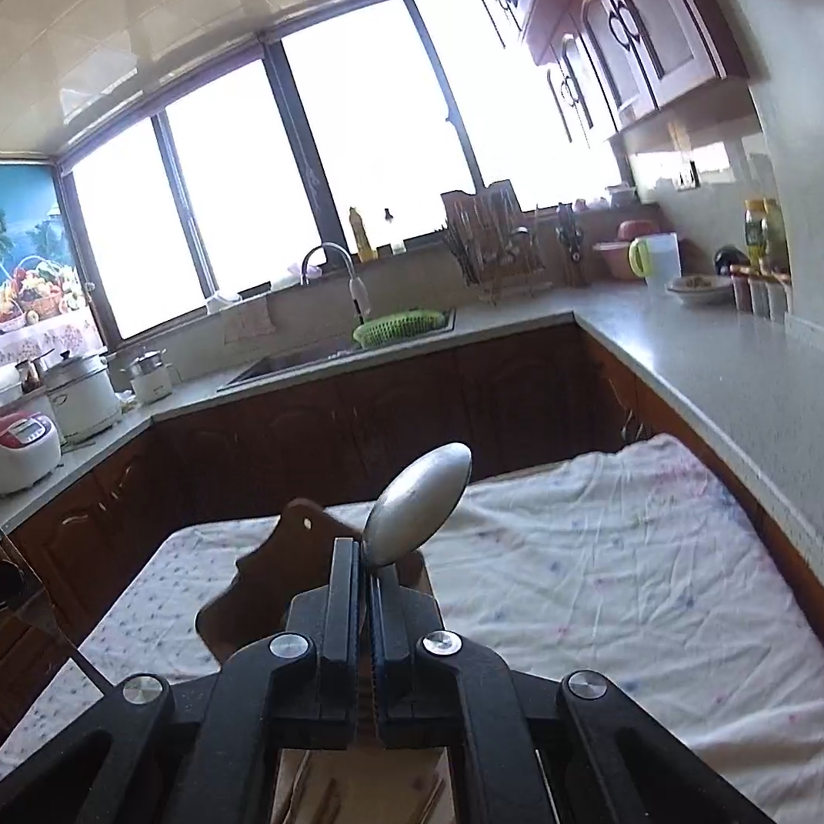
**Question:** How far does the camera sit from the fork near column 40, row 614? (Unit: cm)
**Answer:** 17.4 centimetres

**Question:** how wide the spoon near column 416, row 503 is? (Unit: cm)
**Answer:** 1.6 centimetres

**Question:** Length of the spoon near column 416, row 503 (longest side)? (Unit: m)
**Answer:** 0.037 metres

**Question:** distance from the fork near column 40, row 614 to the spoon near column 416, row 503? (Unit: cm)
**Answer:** 19.0 centimetres

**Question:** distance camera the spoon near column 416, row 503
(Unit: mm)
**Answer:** 106 millimetres

